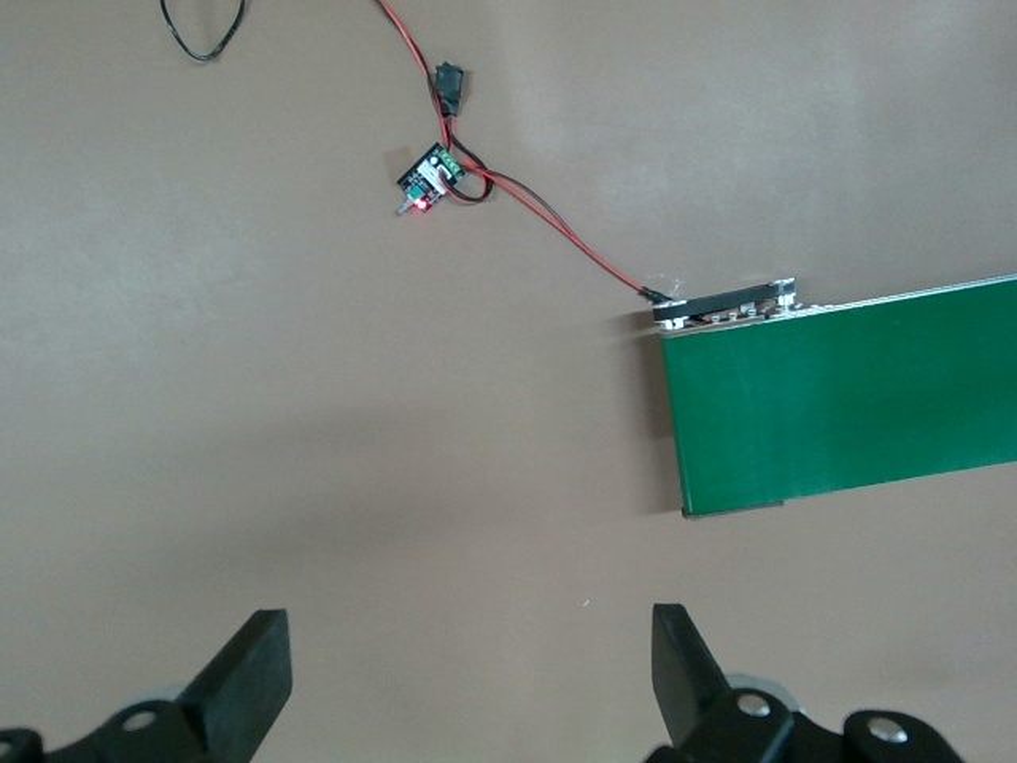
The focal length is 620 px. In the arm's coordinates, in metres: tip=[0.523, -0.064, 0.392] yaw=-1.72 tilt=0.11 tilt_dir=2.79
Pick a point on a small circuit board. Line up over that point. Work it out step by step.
Small circuit board: pixel (436, 174)
Where the gripper would land: (511, 372)
Gap right in the picture ≈ -0.058 m
Gap up in the picture ≈ 0.172 m
Picture right, in the arm's axes = (cos(yaw), sin(yaw)) = (cos(-1.72), sin(-1.72)) = (-0.149, -0.989)
Picture up, in the arm's axes = (-sin(yaw), cos(yaw)) = (0.989, -0.149)
Move = gap right × picture right + gap up × picture up = -0.058 × (-0.149, -0.989) + 0.172 × (0.989, -0.149) = (0.179, 0.032) m
Target = tip + move = (0.523, -0.064) + (0.179, 0.032) = (0.702, -0.032) m
Distance to move = √(0.179² + 0.032²) = 0.182 m
Lined up before moving (within 0.02 m)? 0.182 ≥ 0.02, so no
